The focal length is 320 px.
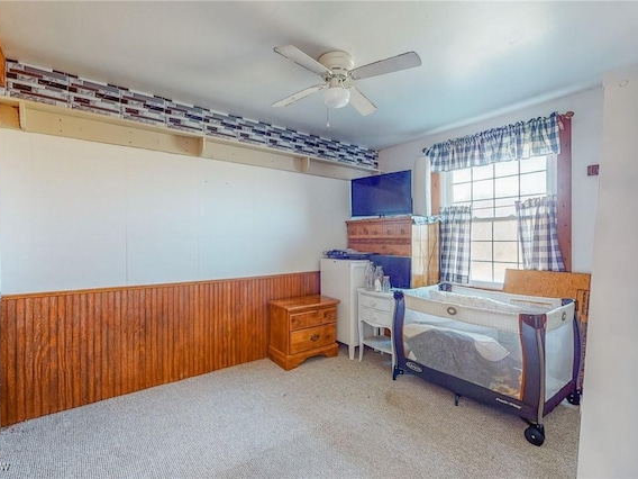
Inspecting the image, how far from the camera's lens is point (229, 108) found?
2993mm

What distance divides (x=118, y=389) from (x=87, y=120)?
83.1 inches

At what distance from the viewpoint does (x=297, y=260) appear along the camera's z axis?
3.66m

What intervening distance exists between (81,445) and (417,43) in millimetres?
3208

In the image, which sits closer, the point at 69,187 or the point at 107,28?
the point at 107,28

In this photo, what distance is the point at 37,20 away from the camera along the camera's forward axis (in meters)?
1.72

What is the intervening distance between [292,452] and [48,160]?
260 cm

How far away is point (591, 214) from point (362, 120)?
2095mm

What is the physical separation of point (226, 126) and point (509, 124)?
2.67 meters

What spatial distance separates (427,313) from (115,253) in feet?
8.32

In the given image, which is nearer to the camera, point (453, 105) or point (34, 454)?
point (34, 454)

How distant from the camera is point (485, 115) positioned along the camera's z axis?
3113 mm

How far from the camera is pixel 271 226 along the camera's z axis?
344 cm

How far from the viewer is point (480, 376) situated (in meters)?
2.33

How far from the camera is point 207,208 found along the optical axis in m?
3.00

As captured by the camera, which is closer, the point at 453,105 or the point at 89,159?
the point at 89,159

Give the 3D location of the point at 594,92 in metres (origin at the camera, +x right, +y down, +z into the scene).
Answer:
(2.14, -1.14, 2.59)

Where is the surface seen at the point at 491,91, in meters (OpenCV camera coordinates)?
(1.38, -1.19, 2.64)

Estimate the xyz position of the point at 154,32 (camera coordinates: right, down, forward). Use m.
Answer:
(-0.96, -1.21, 1.84)

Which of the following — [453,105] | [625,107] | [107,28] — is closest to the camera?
[625,107]

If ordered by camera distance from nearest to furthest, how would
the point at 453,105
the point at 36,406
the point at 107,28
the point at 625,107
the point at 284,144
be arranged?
1. the point at 625,107
2. the point at 107,28
3. the point at 36,406
4. the point at 453,105
5. the point at 284,144

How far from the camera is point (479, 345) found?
7.73 feet

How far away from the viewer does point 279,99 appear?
2804 millimetres
